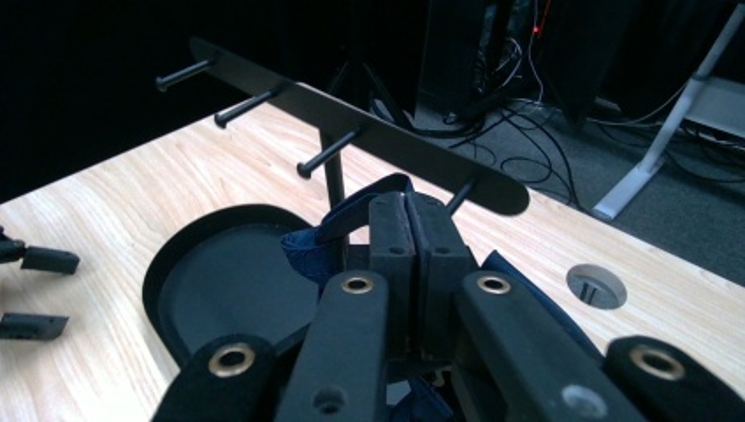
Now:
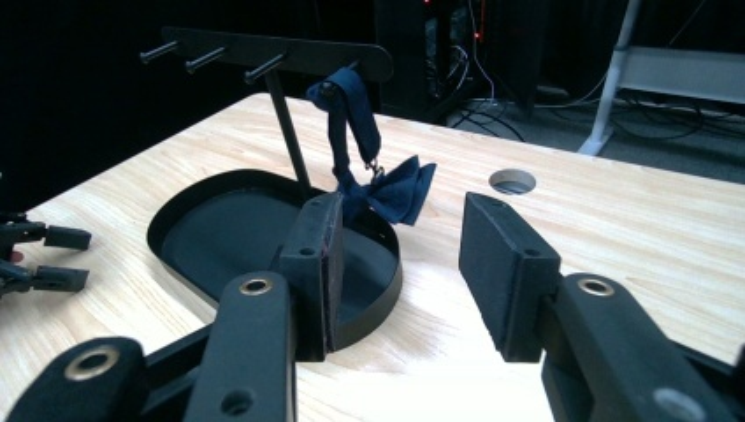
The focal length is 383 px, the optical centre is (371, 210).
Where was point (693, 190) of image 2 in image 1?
out of view
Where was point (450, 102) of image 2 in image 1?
[494, 100]
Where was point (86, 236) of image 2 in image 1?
[74, 260]
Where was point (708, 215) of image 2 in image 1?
out of view
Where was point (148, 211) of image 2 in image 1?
[151, 231]
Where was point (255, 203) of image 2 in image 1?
[278, 249]
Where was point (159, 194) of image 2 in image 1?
[166, 207]
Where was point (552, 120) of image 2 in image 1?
[599, 138]
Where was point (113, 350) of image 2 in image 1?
on the gripper
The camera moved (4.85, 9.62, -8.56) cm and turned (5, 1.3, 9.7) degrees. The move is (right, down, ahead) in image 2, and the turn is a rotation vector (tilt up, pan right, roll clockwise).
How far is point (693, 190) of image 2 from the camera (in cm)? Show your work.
Same point in image 1: out of view, so can't triangulate
Depth by eye ≈ 37.5 cm
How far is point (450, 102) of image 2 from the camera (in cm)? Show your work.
Same point in image 1: (494, 100)
Lens distortion: small
Without the rotation = (494, 100) rotated by (-5, -1.3, -9.7) degrees = (465, 118)
Shift in y = 118 - 102 = 16 px
Pixels from centre = 118 - 210 = -92 px
Depth = (focal length · move down - pixels from centre · move ahead) / shift = (383 · 9.62 - (-92) · (-8.56)) / 16 = (3684.46 - 787.52) / 16 = 2896.94 / 16 = 181.1 cm
